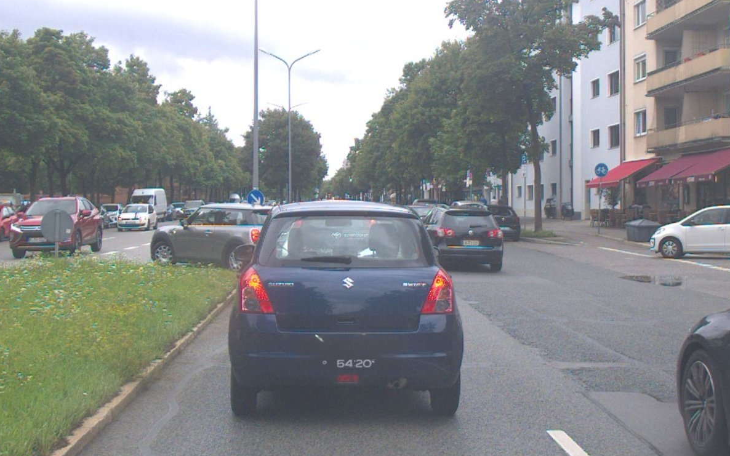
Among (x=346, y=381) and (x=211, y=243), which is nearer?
(x=346, y=381)

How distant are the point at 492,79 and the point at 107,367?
33629mm

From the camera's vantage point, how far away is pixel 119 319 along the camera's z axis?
33.5 feet

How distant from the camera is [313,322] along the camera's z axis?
22.0 feet

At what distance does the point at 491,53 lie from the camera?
135ft

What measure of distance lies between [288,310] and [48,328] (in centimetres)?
356

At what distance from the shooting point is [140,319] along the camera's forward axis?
33.3ft

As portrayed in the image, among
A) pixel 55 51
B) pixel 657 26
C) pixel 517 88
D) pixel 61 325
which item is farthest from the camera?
pixel 55 51

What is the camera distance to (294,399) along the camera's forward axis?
271 inches

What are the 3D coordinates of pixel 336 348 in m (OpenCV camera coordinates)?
(-0.19, 0.76, 6.67)

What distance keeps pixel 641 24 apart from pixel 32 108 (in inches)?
1223

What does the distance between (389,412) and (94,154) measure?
58985 mm

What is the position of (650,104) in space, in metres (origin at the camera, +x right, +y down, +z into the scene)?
(14.57, -6.00, 50.76)

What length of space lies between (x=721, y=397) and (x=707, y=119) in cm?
3902

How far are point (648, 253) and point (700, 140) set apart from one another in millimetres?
14927

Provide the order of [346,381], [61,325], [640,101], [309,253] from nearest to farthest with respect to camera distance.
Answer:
[346,381]
[309,253]
[61,325]
[640,101]

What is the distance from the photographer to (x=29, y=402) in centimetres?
618

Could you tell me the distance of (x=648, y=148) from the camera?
51.1 meters

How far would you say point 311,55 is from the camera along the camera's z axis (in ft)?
206

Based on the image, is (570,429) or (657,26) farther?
(657,26)

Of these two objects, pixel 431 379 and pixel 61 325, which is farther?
pixel 61 325

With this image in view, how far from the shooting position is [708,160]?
132ft

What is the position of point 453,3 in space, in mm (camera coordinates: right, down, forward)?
(3602, -8741, 40407)
